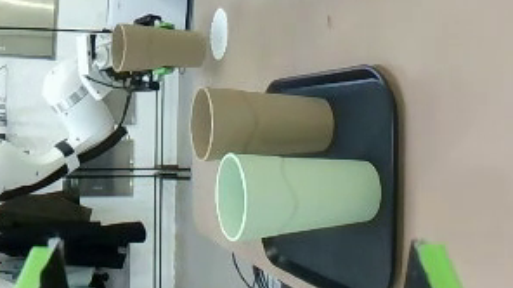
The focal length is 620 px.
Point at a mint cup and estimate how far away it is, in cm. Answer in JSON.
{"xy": [266, 195], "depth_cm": 58.0}
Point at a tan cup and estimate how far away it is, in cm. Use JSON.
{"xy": [231, 120], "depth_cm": 68.2}
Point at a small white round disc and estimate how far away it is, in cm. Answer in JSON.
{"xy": [220, 30], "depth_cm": 115.4}
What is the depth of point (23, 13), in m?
4.479
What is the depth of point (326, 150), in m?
0.749
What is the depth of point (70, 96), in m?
1.284
